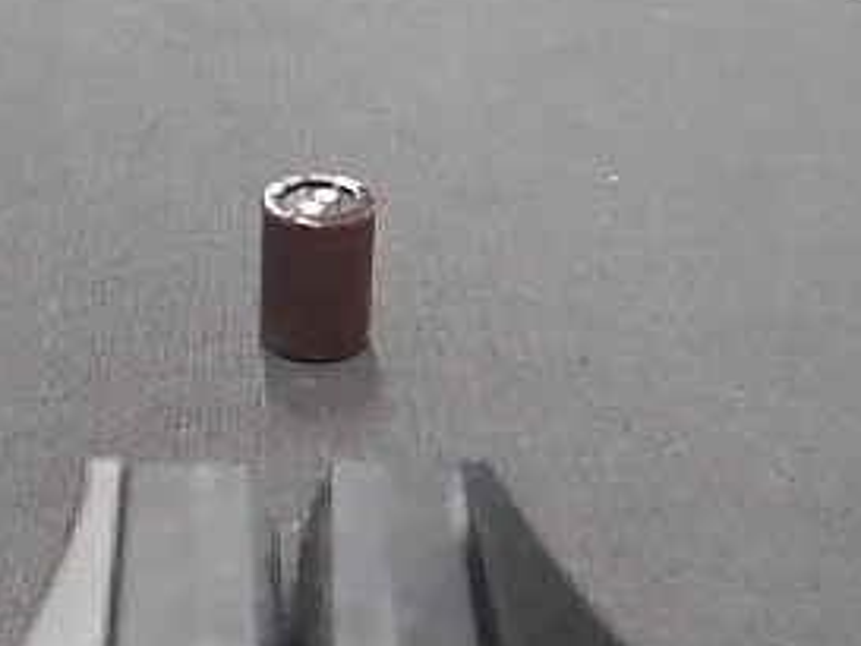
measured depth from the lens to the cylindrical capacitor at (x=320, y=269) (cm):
39.9
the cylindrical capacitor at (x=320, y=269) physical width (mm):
29
